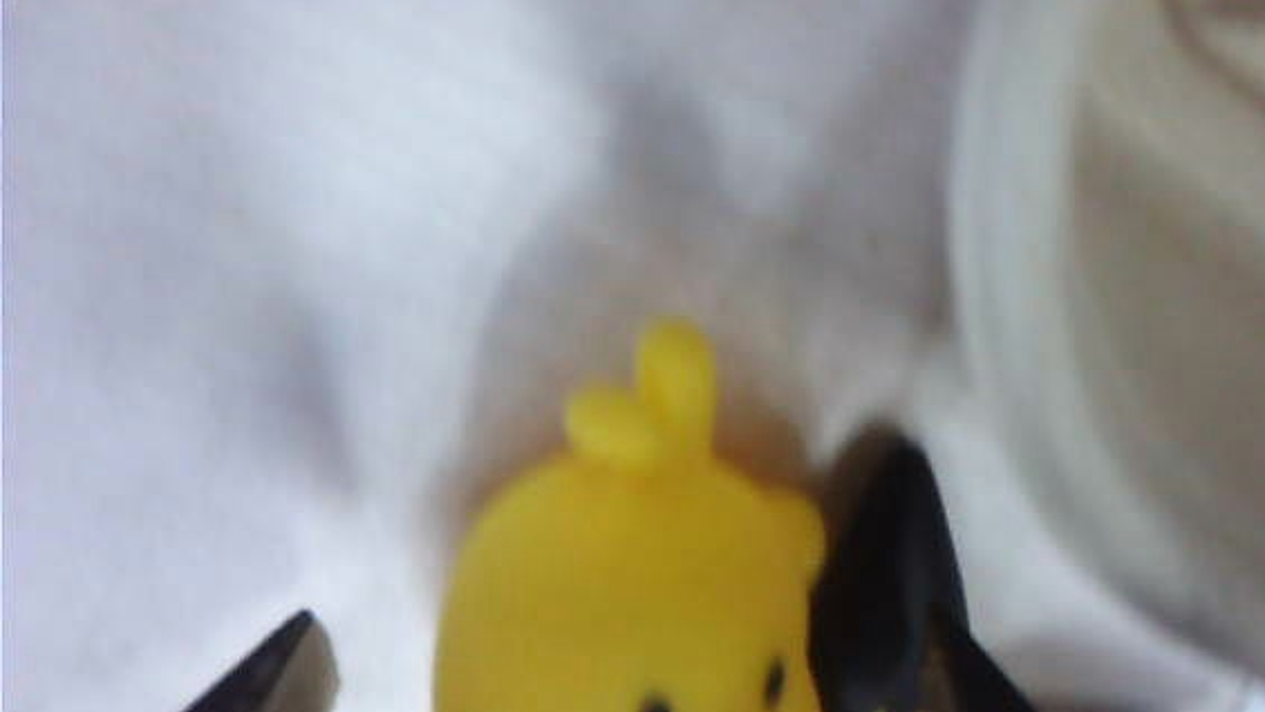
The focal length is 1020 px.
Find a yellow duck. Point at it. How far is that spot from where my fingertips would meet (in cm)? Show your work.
Where the fingertips would meet: pixel (634, 619), depth ≈ 9.6 cm
Yellow duck: pixel (623, 628), depth ≈ 8.4 cm
Forward = object depth − fingertip depth = 8.4 − 9.6 = -1.2 cm
Right of the fingertips ≈ 0.0 cm
Down from the fingertips ≈ -0.4 cm
Distance = √(forward² + right² + down²) = √((-1.2)² + 0.0² + (-0.4)²) = 1.3 cm
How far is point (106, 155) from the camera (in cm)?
9.6
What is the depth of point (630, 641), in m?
0.083
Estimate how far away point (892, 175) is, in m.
0.101
